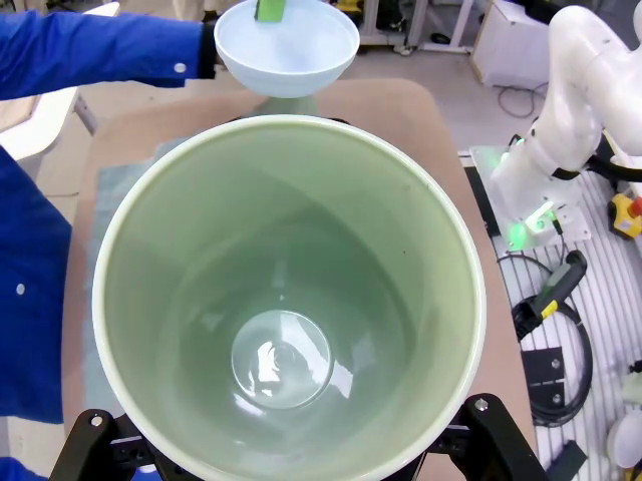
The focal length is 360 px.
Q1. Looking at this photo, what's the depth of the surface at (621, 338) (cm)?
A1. 53.6 cm

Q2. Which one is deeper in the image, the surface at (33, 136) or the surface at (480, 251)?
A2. the surface at (33, 136)

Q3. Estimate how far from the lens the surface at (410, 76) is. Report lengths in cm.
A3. 186.7 cm

